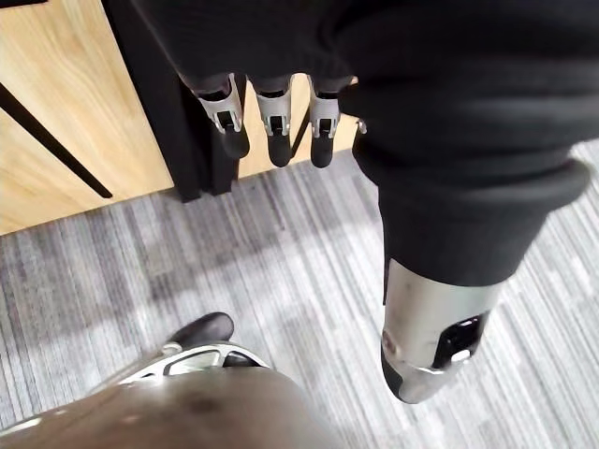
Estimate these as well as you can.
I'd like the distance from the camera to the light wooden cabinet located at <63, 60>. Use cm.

26.9 cm

